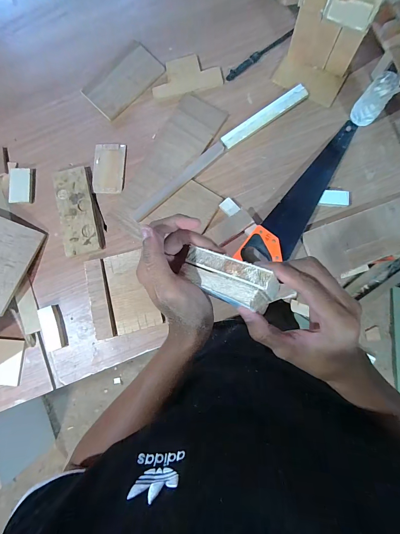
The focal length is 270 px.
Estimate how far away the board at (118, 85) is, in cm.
77.2
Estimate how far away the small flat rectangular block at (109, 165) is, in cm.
74.0
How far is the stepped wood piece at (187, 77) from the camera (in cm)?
76.5
